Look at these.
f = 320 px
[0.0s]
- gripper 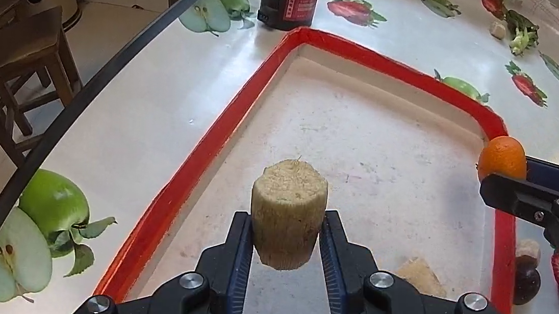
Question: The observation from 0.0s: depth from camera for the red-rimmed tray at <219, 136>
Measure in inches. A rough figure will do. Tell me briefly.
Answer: Roughly 7 inches.

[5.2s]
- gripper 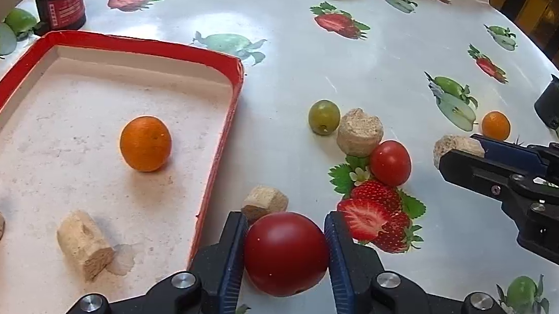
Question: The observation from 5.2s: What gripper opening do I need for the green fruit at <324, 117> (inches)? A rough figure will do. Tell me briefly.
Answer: The green fruit at <324, 117>: about 1 inch.

